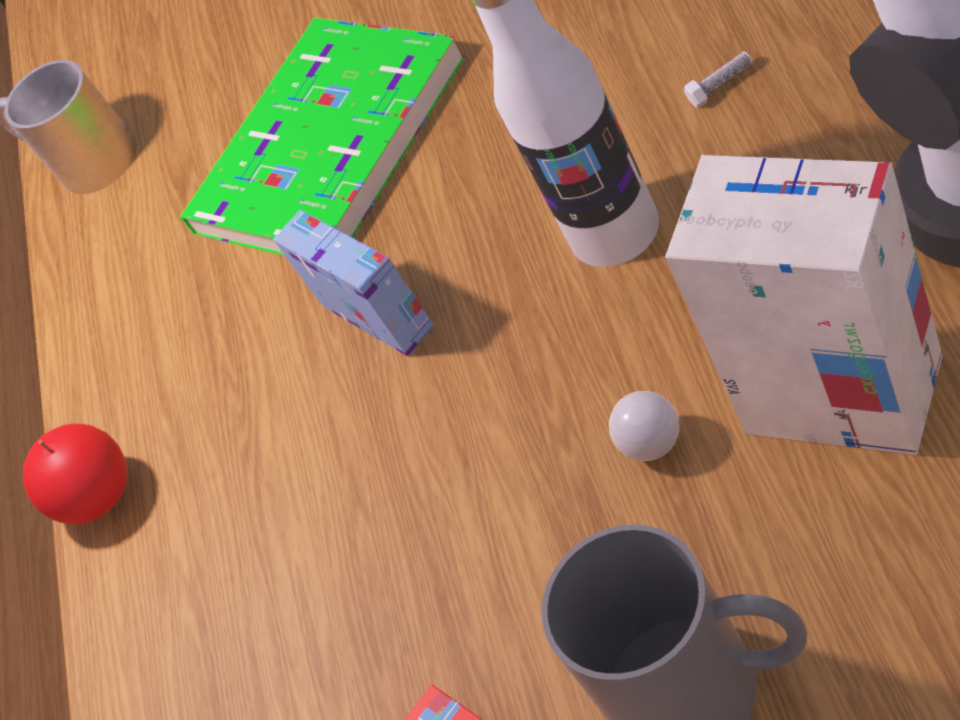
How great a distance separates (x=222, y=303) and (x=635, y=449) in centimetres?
36.0

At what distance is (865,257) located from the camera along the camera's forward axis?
2.488ft

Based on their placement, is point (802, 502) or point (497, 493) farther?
point (497, 493)

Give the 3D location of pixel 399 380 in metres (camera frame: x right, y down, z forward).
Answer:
(-0.051, 0.013, 1.043)

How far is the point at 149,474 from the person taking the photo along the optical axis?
107.7cm

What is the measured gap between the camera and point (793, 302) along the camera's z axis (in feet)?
2.605

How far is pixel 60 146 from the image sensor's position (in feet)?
4.008

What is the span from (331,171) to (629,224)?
244 millimetres

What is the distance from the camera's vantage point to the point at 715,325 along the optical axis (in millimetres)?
837

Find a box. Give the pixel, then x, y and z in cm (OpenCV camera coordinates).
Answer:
(809,299), at (15.8, -2.9, 78.7)

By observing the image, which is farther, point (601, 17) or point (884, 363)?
point (601, 17)

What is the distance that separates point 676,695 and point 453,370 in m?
0.318

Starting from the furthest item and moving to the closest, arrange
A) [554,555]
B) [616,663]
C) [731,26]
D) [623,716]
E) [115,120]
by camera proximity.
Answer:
[115,120] > [731,26] > [554,555] > [616,663] > [623,716]

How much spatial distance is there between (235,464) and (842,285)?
0.447 meters

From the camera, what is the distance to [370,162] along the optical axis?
113.5 centimetres

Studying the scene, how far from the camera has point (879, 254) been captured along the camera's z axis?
2.554ft

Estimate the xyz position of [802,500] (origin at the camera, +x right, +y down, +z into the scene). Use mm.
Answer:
(175, 76, 890)

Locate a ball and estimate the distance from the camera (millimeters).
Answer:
[644, 425], 911 millimeters

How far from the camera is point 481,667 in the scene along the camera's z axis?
35.64 inches
